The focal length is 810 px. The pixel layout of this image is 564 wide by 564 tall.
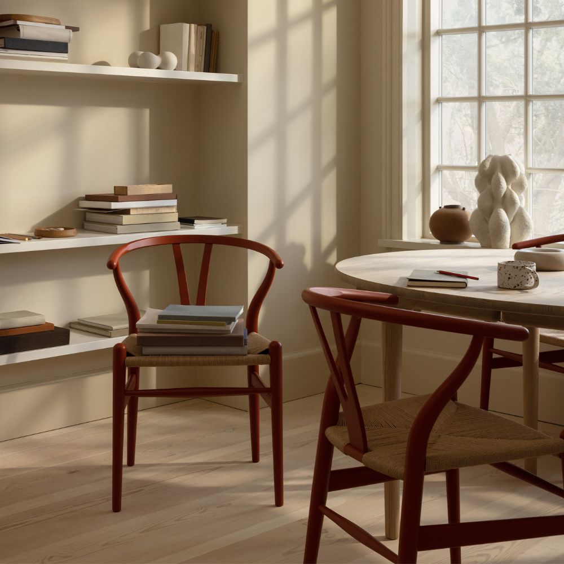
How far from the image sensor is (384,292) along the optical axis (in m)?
1.97

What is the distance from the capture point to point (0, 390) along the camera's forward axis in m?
3.15

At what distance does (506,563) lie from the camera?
7.13 ft

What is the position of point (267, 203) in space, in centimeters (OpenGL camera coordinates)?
(-6, 35, -356)

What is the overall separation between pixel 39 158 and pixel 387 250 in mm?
1637

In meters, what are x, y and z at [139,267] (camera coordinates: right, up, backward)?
(-0.63, 0.06, -3.57)

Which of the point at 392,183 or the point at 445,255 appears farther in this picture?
the point at 392,183

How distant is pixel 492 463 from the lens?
1625mm

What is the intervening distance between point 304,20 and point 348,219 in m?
0.95

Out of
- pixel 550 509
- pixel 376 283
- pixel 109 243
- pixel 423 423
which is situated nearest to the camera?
pixel 423 423

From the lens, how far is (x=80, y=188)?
10.9ft

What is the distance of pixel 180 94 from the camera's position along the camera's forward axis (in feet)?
11.9

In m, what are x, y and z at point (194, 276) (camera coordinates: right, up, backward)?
(-0.41, 0.03, -3.76)

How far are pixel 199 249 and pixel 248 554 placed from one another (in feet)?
5.86

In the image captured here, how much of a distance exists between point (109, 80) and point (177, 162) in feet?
1.59

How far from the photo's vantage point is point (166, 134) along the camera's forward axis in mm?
3590

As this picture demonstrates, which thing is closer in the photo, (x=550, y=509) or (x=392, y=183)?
(x=550, y=509)

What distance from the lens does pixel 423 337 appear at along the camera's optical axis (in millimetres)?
3797

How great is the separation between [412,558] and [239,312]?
1.25 m

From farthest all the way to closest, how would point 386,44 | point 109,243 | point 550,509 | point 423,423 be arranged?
point 386,44
point 109,243
point 550,509
point 423,423

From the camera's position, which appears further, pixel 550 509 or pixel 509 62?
pixel 509 62

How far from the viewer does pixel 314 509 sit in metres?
1.80

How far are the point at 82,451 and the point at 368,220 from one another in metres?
1.76
